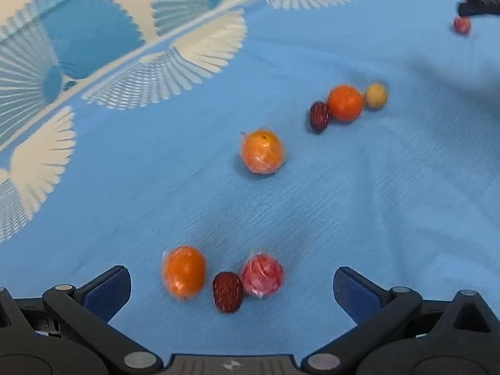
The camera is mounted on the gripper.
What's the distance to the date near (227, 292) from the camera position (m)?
0.219 metres
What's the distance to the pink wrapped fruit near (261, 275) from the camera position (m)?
0.212 metres
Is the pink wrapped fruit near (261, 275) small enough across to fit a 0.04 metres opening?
yes
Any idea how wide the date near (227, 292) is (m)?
0.023 metres
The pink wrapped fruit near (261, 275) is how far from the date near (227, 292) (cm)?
2.9 centimetres
